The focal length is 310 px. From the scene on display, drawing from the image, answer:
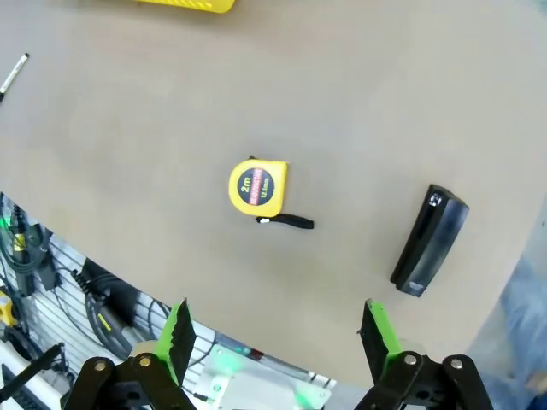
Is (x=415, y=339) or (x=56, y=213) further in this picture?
(x=56, y=213)

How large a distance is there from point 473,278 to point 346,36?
321mm

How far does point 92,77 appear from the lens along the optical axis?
34.4 centimetres

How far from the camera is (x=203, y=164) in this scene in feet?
1.118

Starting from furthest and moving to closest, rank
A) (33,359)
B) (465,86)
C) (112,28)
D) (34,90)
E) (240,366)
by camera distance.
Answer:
(33,359) → (240,366) → (34,90) → (112,28) → (465,86)

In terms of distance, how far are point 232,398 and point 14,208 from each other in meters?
0.637

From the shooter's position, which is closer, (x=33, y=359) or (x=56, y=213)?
(x=56, y=213)

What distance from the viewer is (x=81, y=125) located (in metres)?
0.355

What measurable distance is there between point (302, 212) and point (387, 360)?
0.238 metres

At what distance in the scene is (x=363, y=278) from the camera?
13.25 inches

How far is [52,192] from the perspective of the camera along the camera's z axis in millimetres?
378

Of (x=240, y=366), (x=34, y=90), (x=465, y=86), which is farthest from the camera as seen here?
(x=240, y=366)

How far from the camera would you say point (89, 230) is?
1.234 ft

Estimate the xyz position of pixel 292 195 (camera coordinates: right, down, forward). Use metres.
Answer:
(0.022, -0.019, 0.333)

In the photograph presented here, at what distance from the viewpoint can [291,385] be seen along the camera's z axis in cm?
51.4

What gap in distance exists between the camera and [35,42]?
13.75 inches

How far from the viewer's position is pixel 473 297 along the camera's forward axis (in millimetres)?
323

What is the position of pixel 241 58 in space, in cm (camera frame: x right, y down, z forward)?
(-3.5, -17.3, 31.6)

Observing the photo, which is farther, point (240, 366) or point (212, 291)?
point (240, 366)

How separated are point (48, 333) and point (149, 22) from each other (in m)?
0.760

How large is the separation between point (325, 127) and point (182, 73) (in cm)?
17.8

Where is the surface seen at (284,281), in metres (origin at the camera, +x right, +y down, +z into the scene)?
(0.013, 0.079, 0.349)

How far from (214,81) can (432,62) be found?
25.0 centimetres
